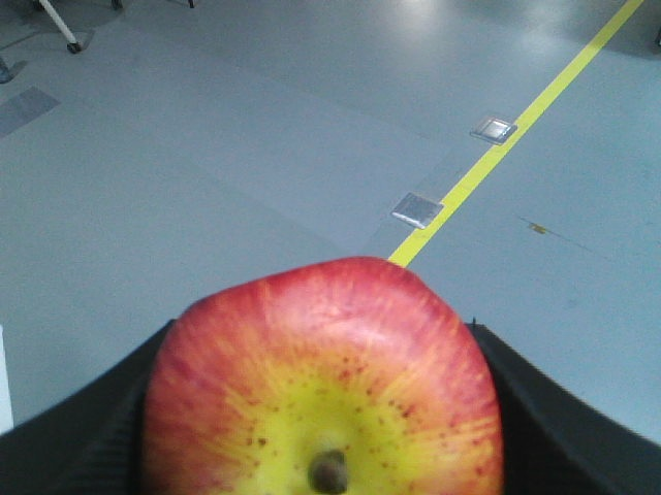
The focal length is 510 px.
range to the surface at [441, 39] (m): 2.192
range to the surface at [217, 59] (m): 2.302
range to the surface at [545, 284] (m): 1.314
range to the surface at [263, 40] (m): 2.372
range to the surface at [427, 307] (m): 0.096
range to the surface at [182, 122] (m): 1.998
